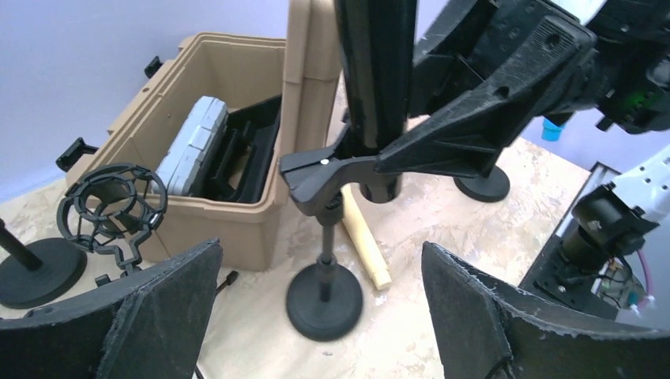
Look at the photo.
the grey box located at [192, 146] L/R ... left
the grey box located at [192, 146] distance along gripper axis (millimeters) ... 287
